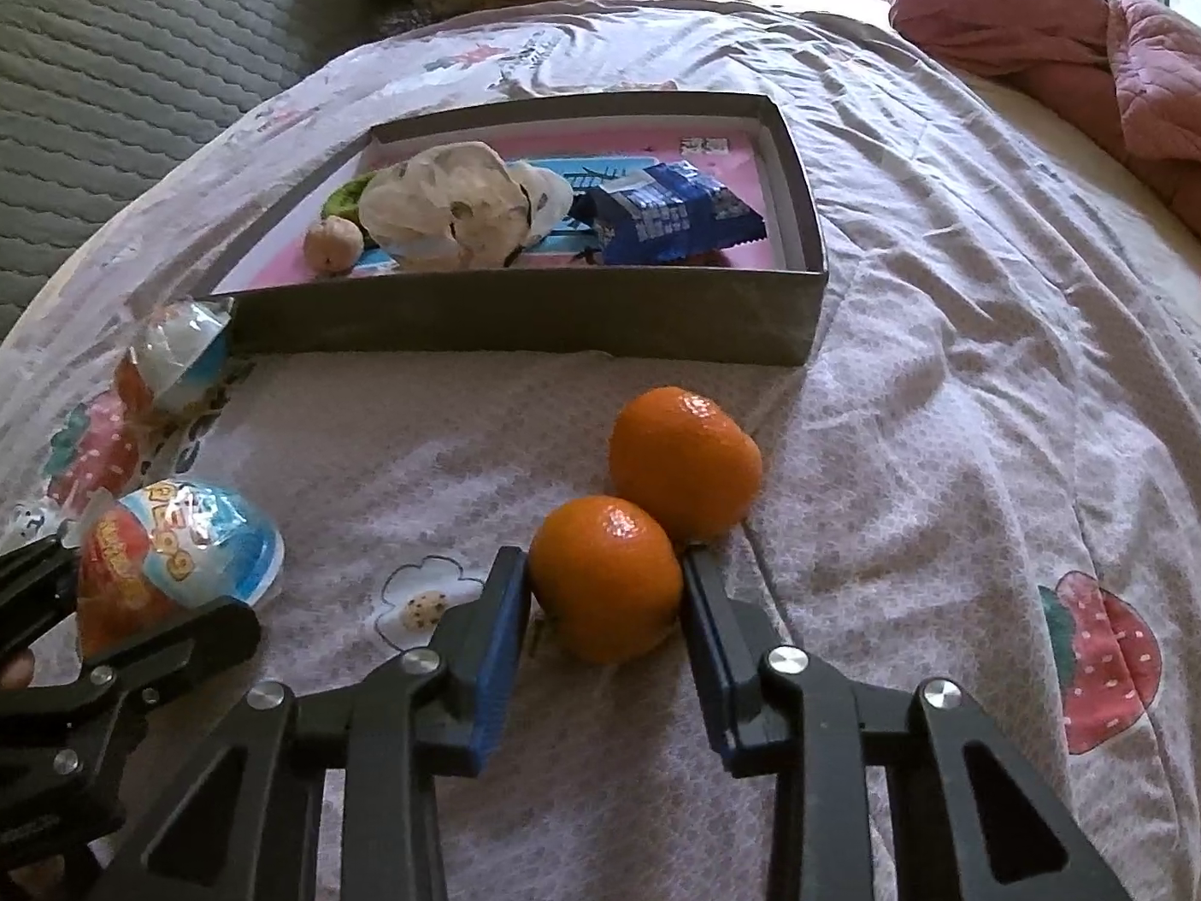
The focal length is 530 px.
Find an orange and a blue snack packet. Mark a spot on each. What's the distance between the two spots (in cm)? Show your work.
Orange: pixel (603, 567), depth ≈ 10.2 cm
Blue snack packet: pixel (665, 212), depth ≈ 18.4 cm
Offset across the image ≈ 11.0 cm
Depth offset = 18.4 - 10.2 = 8.2 cm
Total distance = √(offset across the image² + depth offset²) = √(11.0² + 8.2²) = 13.7 cm
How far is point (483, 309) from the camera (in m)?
0.176
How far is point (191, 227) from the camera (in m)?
0.339
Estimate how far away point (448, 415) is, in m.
0.169
